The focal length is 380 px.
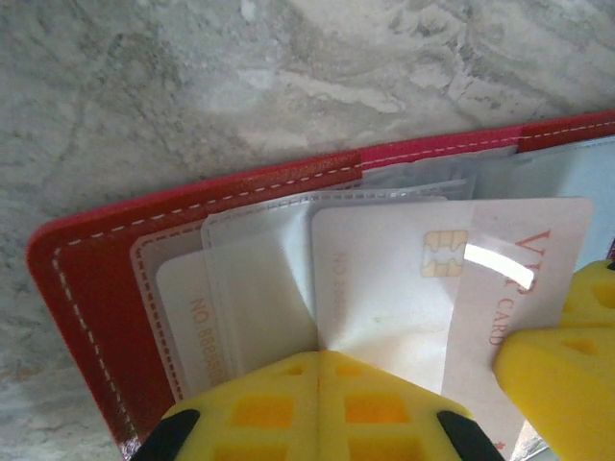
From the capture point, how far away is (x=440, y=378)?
0.315 feet

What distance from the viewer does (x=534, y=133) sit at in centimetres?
8.9

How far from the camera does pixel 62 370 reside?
0.071 metres

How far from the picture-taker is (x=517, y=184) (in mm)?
90

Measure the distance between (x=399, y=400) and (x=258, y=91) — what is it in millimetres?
60

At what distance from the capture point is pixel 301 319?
0.270 ft

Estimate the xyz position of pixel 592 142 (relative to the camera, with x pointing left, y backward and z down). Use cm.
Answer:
(-7.4, -9.8, -2.3)

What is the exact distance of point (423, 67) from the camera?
0.245ft

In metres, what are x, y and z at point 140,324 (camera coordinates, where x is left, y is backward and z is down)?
(0.031, -0.067, 0.017)

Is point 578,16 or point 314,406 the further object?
point 578,16

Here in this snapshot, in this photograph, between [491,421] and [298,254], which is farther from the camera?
[491,421]

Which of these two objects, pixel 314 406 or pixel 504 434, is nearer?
pixel 314 406

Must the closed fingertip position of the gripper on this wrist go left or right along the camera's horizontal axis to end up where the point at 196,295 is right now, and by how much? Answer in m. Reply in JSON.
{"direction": "left", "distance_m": 0.023}

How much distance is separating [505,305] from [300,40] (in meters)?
0.070

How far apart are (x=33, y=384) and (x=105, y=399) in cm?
1.3

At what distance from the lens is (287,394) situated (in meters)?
0.070

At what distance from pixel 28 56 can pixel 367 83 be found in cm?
5.3

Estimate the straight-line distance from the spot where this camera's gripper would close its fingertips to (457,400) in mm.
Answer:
39

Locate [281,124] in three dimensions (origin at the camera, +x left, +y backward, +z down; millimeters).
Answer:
(6, -68, -19)

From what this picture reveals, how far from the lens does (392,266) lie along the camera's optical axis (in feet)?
0.261

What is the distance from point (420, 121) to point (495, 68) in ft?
0.070

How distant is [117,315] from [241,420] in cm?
2.8

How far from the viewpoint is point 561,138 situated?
0.093 meters

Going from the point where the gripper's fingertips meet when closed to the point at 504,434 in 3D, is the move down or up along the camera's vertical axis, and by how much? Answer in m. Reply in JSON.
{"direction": "down", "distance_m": 0.022}

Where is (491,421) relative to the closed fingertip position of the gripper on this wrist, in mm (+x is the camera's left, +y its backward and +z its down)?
(-48, -9, 17)
